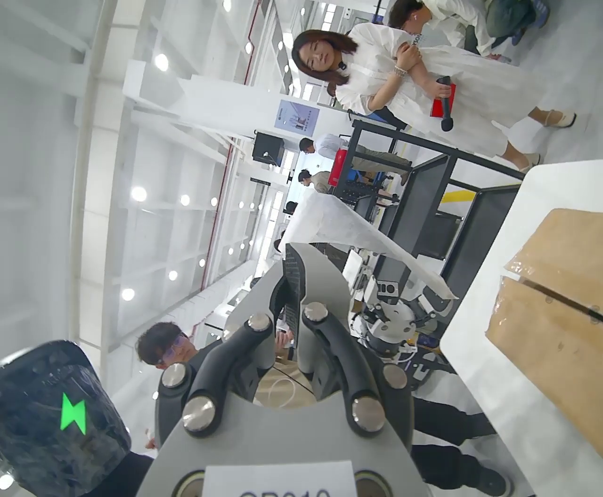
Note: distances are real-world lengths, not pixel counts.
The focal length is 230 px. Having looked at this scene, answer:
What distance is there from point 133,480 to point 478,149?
168.7cm

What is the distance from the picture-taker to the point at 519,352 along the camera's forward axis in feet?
1.047

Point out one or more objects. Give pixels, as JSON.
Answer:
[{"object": "white strip", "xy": [377, 239]}, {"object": "box", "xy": [557, 307]}]

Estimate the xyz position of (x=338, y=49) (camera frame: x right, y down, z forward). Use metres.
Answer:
(0.205, -0.969, 1.045)

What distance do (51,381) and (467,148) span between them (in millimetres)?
1671

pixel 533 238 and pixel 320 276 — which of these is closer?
pixel 320 276

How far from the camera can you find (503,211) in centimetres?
89.8

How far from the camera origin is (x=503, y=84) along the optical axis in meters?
0.961

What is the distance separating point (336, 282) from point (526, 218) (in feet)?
2.462

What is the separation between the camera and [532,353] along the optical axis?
0.974 feet

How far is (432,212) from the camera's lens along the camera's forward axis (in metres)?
0.781

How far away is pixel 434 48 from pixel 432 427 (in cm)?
169.6

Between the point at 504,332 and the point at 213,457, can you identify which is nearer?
the point at 213,457

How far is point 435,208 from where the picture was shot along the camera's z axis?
30.59 inches

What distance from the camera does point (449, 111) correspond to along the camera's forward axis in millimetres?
1012

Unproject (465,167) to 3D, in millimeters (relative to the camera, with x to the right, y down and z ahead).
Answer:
(1413, -670, 1825)

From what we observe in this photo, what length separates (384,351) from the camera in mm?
403
